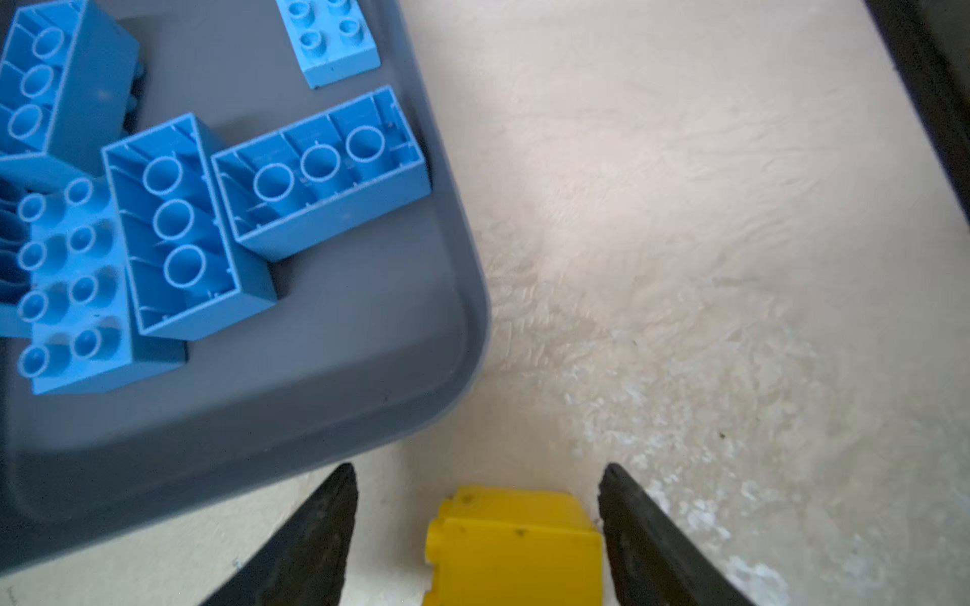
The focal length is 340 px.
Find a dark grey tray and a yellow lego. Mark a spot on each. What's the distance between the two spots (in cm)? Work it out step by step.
Dark grey tray: pixel (325, 377), depth ≈ 12.1 cm
Yellow lego: pixel (513, 548), depth ≈ 8.2 cm
Difference across the image ≈ 7.0 cm
Depth difference = 12.1 − 8.2 = 3.9 cm
Distance = √(difference across the image² + depth difference²) = √(7.0² + 3.9²) = 8.0 cm
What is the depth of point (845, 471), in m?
0.110
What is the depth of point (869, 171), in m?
0.132
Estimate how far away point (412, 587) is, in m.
0.108
